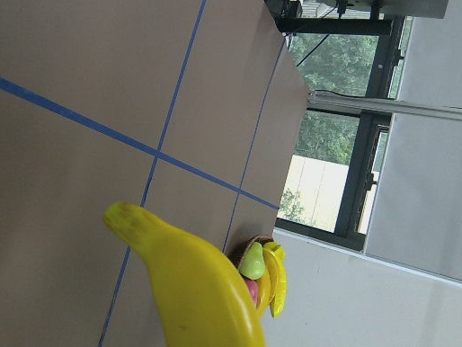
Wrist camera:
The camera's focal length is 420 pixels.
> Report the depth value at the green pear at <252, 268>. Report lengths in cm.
98 centimeters, roughly.
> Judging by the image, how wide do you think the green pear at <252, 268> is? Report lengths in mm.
About 51 millimeters across.
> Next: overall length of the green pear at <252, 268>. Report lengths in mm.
Estimated 81 millimeters.
